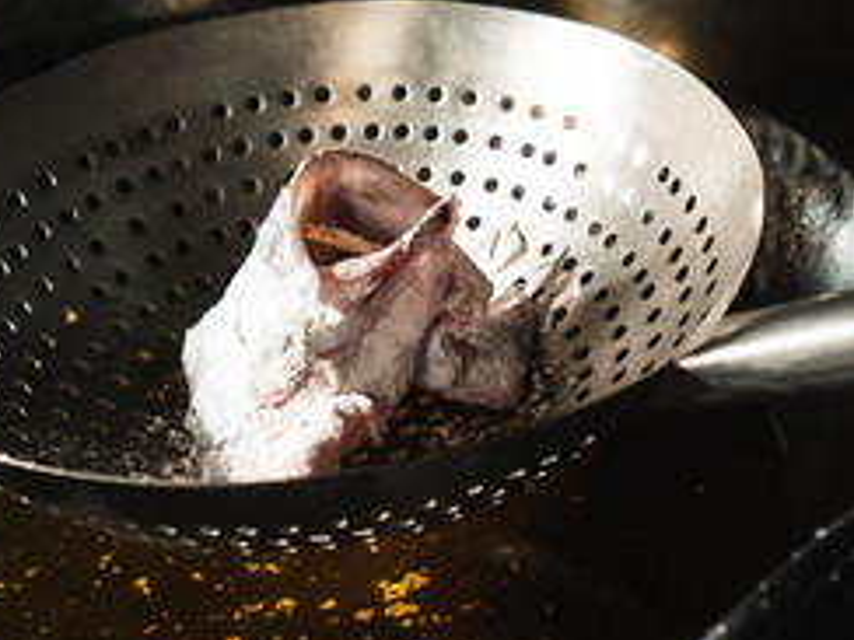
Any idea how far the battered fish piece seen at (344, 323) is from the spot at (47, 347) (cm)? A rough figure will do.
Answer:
11 centimeters
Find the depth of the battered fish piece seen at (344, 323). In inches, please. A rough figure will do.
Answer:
40 inches
